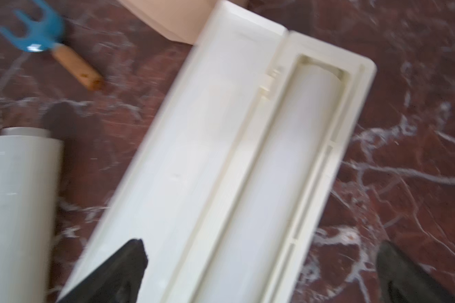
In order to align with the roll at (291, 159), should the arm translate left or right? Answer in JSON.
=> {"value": "right"}
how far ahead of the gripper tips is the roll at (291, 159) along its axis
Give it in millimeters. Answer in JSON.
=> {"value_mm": 115}
